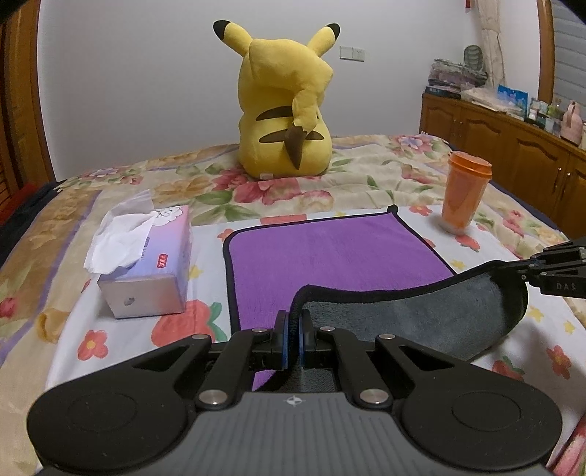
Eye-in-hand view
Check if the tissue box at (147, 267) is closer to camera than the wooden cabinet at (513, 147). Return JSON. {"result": true}
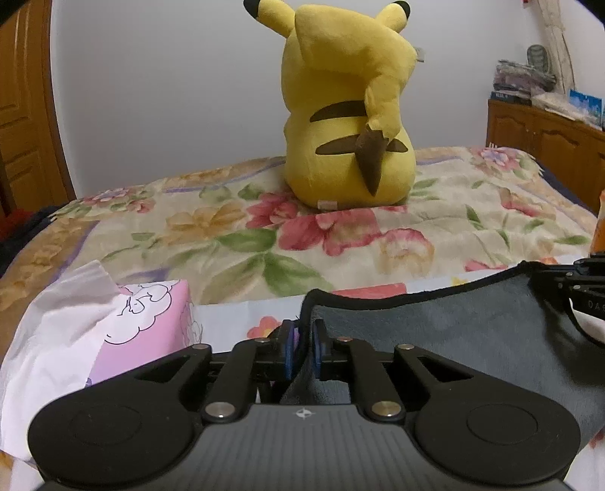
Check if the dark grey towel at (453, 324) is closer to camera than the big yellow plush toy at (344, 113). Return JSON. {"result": true}
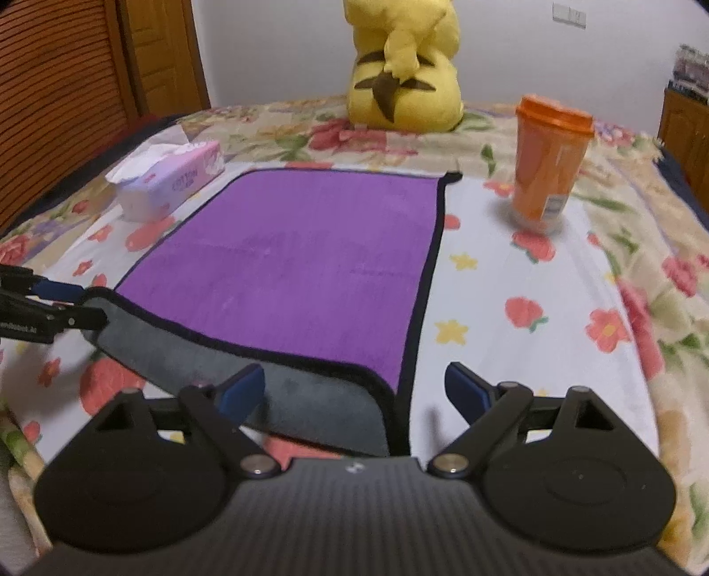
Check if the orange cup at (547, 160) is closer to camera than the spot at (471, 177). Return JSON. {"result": true}
